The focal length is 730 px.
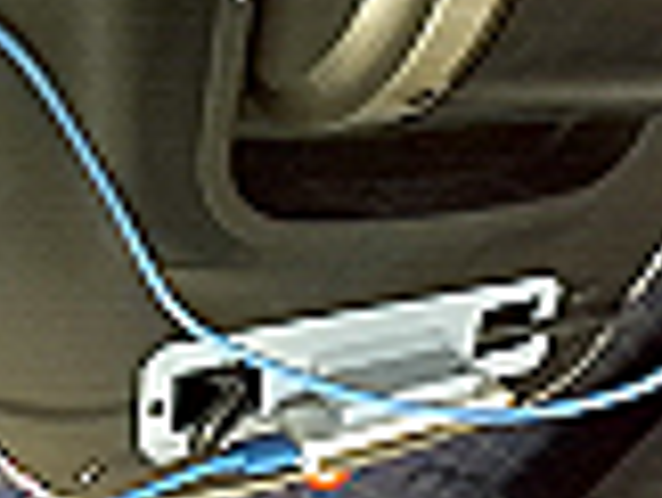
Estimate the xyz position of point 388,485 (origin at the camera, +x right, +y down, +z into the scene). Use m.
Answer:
(0.077, 0.333, 1.047)

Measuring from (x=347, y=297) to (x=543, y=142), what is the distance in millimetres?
121

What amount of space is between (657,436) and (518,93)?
100.3cm

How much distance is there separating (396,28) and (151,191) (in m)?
0.101

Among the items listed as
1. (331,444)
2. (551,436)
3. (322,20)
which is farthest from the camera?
(551,436)

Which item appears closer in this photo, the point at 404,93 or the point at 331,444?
the point at 404,93

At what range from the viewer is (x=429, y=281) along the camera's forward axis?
0.333 m

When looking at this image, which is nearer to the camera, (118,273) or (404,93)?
(404,93)

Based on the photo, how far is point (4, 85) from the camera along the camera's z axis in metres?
0.201

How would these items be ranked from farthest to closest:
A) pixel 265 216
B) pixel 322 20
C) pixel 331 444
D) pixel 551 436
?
pixel 551 436, pixel 331 444, pixel 265 216, pixel 322 20

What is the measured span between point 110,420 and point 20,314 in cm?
6.0

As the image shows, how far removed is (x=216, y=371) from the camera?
0.931 ft

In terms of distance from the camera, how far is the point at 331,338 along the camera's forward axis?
0.312 meters

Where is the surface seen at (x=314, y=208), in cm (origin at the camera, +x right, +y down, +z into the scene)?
(-0.7, -1.5, 26.4)

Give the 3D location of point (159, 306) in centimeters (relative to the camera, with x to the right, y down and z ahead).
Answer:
(-6.2, 2.1, 26.0)

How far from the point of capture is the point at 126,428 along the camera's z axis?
0.895ft

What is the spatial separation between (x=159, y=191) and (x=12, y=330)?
0.068 m

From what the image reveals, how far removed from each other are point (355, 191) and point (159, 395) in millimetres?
109

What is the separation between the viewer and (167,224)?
24.2cm

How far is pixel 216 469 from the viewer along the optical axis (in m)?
0.279

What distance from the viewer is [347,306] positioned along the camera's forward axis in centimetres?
31.1

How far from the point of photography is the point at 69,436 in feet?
0.849
